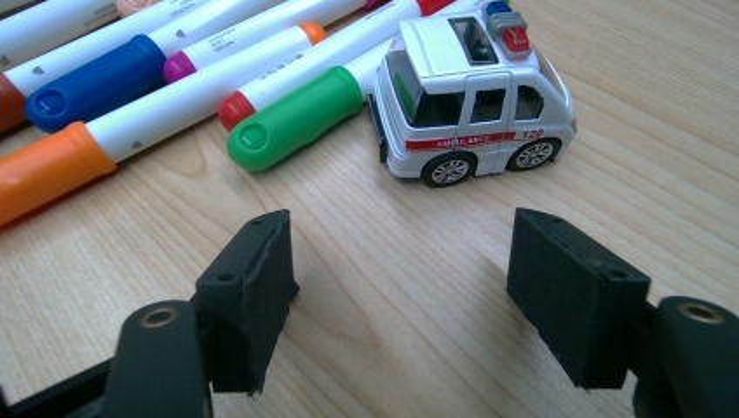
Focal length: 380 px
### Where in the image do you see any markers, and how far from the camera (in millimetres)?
(176, 114), 125 mm

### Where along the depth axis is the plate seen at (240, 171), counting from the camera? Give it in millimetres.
not visible

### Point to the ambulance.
(474, 96)

